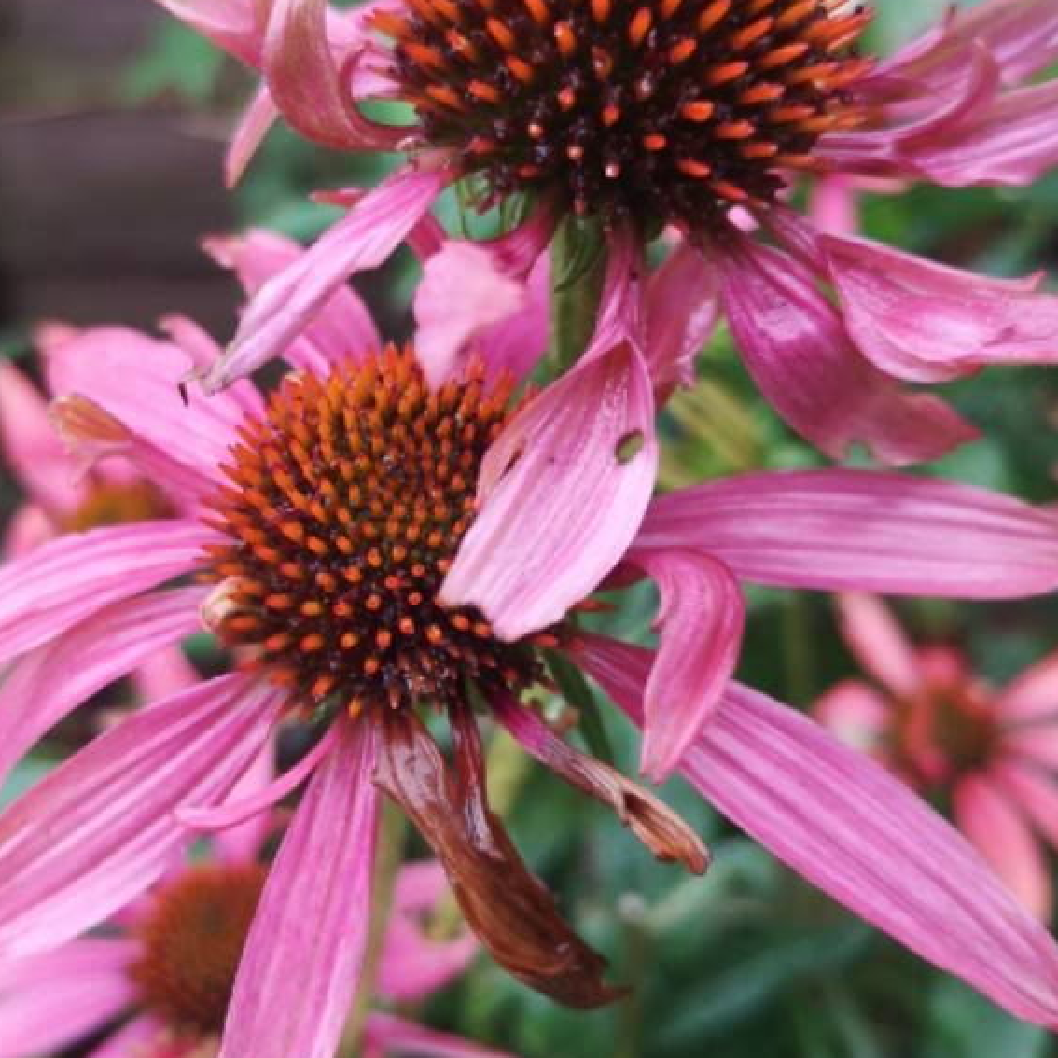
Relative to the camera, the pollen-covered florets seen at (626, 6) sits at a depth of 176 millimetres.
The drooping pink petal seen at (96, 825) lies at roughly 172 millimetres from the camera.
